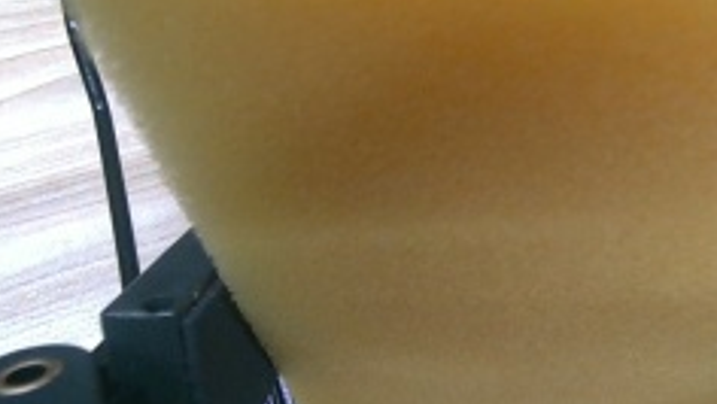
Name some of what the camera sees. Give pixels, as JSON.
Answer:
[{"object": "yellow sponge", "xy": [612, 132]}]

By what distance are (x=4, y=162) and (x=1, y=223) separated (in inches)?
0.77

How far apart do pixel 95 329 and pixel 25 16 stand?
4.48 inches

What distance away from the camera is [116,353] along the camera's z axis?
0.238 feet

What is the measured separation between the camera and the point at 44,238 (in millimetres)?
184

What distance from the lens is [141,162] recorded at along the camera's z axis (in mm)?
195

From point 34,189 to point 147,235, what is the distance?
0.04 m

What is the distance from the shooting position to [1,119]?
0.21 m

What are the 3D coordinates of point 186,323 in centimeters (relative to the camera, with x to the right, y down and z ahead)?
(-1.7, 1.2, 7.1)

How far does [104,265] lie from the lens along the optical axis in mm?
179

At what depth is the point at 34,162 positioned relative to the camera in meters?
0.20

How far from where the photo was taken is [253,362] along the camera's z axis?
8.2 centimetres

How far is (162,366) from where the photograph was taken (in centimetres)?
7.2

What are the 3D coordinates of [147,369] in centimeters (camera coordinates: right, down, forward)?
(-2.1, 1.7, 7.2)
